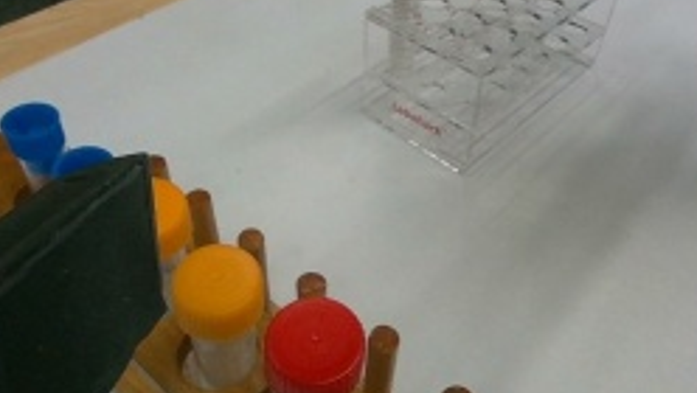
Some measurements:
**Question:** How far apart, point to point, are the orange-capped tube at (x=217, y=312) and the red-capped tube at (x=313, y=374)? [inches] Reply in plain English.
**Answer:** The distance is about 1.2 inches.

**Question:** Please identify which of the red-capped tube at (x=313, y=374) and point (x=588, y=35) is nearest the camera. Reply in plain English.
**Answer:** Going with the red-capped tube at (x=313, y=374).

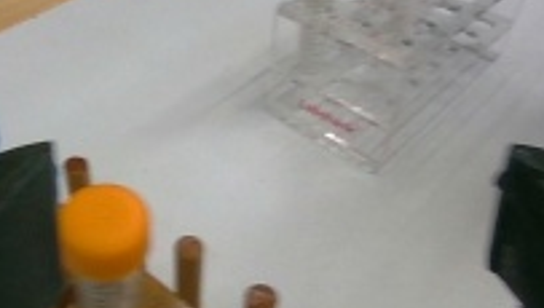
**Question:** How far apart, point to point, are point (x=151, y=293) and the orange-capped tube at (x=103, y=250)? [inches] Reply in plain English.
**Answer:** The distance is about 1.6 inches.

**Question:** Please identify which of point (x=309, y=277) and the orange-capped tube at (x=103, y=250) is nearest the camera. Reply in plain English.
**Answer:** Going with the orange-capped tube at (x=103, y=250).

